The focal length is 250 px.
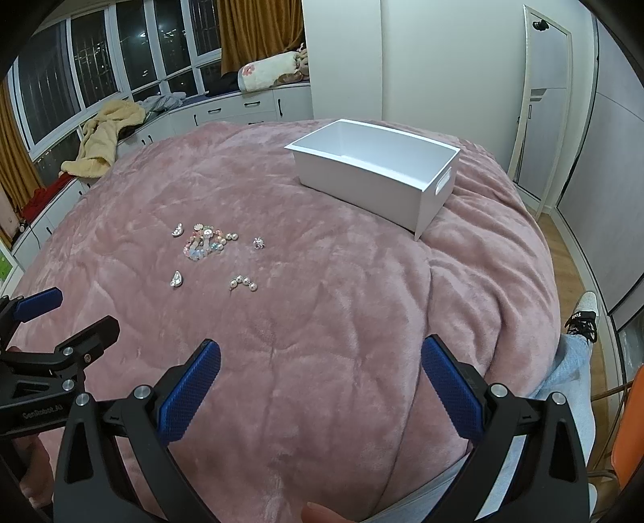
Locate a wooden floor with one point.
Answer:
[562, 263]

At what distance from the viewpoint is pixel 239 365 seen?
279 millimetres

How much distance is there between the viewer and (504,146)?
3.511 feet

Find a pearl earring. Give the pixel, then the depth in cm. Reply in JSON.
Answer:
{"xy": [242, 281], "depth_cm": 35.5}

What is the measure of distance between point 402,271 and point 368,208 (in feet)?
0.473

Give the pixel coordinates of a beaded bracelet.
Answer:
(203, 241)

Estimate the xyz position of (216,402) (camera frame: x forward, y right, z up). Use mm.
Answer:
(249, -128, -164)

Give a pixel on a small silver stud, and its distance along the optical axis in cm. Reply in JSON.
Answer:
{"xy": [257, 242], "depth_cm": 40.2}

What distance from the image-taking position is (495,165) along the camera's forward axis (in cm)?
46.4

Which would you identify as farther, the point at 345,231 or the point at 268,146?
the point at 268,146

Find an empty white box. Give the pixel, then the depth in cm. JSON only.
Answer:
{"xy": [374, 172], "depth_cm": 34.3}

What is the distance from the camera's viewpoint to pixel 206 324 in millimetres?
315

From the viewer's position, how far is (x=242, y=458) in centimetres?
20.3

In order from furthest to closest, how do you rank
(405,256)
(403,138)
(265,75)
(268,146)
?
(265,75)
(268,146)
(403,138)
(405,256)

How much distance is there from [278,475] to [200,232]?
0.415 m

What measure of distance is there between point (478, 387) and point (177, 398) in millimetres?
103

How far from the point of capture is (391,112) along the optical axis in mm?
1163

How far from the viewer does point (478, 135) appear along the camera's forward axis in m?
1.099

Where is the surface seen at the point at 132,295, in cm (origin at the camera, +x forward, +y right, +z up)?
(34.3, -33.5, -5.0)

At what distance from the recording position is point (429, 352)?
0.101 metres

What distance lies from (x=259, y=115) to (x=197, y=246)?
1591 millimetres

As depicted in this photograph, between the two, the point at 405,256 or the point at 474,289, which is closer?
the point at 474,289
